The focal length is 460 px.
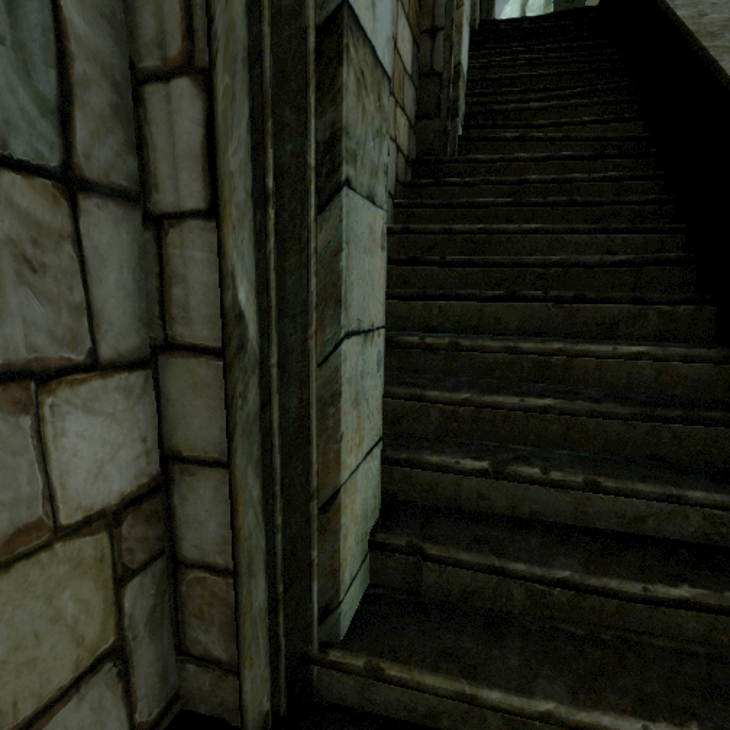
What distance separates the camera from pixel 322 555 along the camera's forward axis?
1.45 metres

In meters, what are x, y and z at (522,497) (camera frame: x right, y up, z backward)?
(0.66, -0.55, -1.85)

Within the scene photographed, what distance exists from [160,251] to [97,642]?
1016mm

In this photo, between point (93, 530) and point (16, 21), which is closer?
point (16, 21)

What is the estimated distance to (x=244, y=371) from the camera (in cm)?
121

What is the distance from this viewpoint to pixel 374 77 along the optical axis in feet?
4.81

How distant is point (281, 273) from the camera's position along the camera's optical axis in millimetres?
1280

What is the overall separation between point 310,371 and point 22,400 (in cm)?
64

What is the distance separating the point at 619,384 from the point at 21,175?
2333 mm

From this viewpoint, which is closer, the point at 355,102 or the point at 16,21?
the point at 16,21

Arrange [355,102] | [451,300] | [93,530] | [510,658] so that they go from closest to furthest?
1. [93,530]
2. [355,102]
3. [510,658]
4. [451,300]

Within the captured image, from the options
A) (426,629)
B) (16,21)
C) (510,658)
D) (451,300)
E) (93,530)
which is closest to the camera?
(16,21)

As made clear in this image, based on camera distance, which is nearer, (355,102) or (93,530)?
(93,530)

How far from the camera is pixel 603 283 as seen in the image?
2743 mm

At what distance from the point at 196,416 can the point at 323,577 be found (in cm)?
65

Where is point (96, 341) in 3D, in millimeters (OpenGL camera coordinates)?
(-632, 52, -1145)

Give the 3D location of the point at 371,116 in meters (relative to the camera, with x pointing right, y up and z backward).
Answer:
(0.03, 0.75, -1.46)

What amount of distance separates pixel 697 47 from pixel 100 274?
3.57 m

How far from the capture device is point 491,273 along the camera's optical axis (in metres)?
2.93

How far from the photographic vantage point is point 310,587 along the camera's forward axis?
145 cm

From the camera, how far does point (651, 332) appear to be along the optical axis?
2.40 meters

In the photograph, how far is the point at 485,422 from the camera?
216 centimetres

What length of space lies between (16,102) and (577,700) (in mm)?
1972
